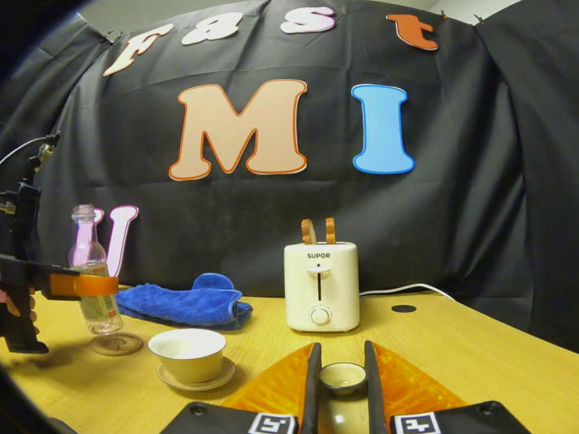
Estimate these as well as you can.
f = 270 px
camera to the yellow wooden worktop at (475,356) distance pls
Its depth is about 215 mm.
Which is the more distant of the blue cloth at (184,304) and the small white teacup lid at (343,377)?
The blue cloth.
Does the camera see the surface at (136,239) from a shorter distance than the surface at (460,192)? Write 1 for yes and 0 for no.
0
